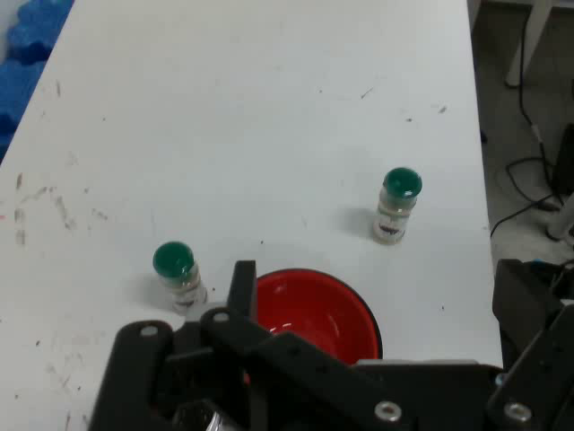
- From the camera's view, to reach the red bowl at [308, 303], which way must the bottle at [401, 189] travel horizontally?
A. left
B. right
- A
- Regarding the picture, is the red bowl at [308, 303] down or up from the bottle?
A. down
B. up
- A
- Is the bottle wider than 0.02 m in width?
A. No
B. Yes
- B
